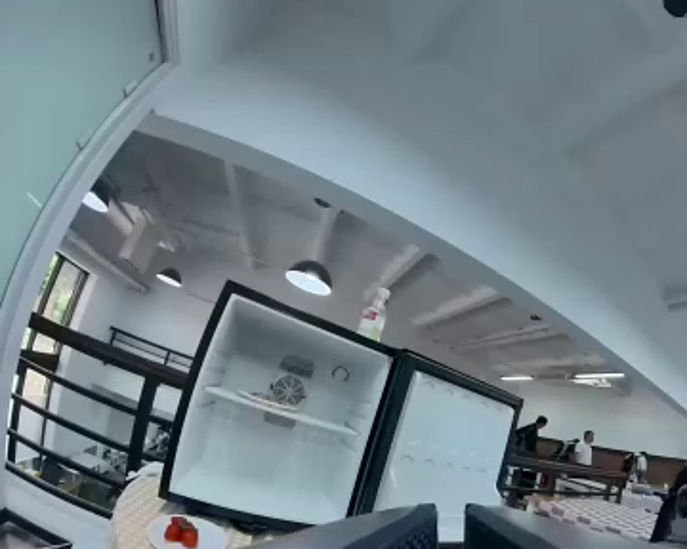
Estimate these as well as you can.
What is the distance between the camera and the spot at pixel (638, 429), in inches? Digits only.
103.9
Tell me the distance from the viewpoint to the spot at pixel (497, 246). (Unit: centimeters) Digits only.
183.9
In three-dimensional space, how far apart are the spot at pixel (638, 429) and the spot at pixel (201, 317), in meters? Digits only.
7.779
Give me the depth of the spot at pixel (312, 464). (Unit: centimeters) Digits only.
72.2
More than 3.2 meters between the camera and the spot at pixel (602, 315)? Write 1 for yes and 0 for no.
0
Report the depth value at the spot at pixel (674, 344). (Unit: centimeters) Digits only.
210.8
